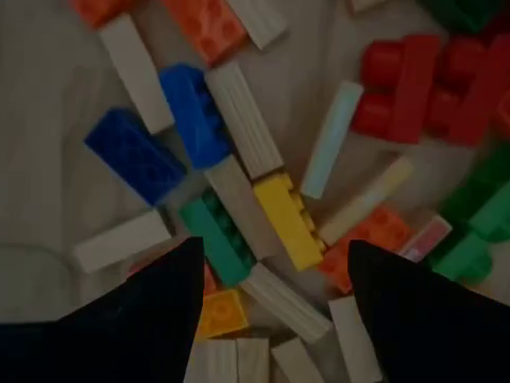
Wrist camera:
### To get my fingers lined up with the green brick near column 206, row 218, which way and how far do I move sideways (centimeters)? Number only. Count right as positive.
-3.6

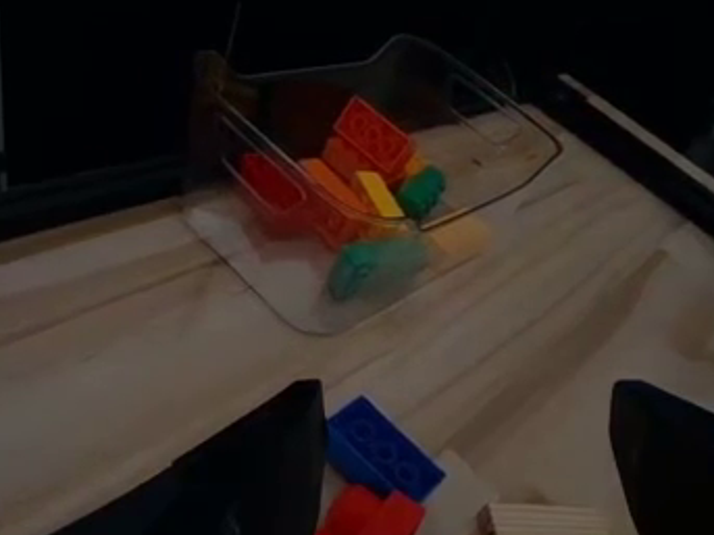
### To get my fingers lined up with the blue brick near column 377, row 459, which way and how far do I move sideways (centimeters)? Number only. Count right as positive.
-2.9

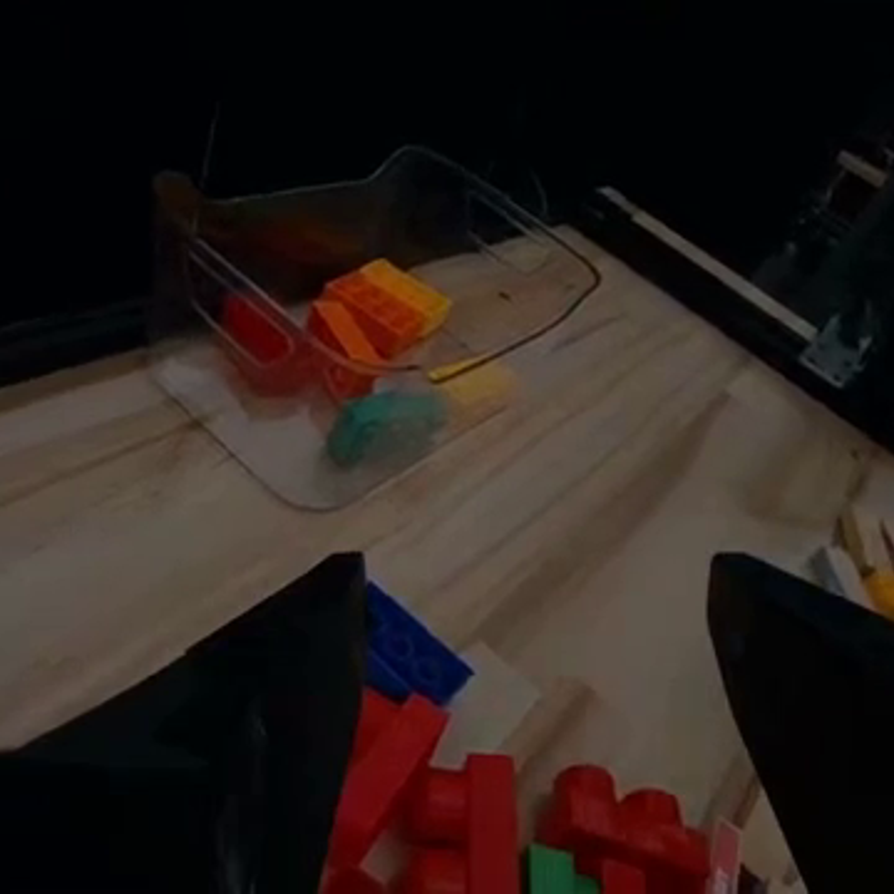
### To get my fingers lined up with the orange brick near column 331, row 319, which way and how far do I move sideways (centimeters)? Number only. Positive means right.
-10.1

